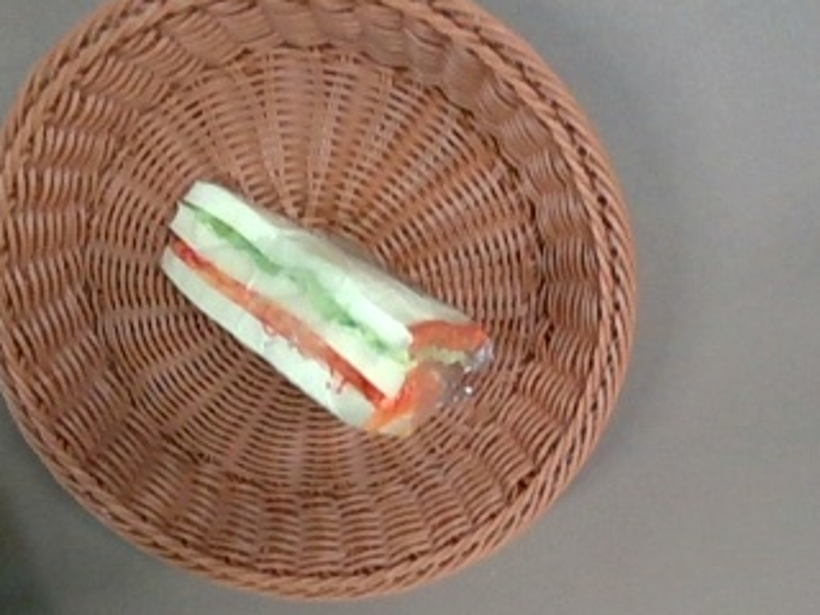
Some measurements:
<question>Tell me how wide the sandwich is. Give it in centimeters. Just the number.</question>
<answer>6</answer>
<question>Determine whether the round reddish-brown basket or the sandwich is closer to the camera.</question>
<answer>sandwich</answer>
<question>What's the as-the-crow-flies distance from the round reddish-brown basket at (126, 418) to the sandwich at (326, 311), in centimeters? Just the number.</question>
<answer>16</answer>
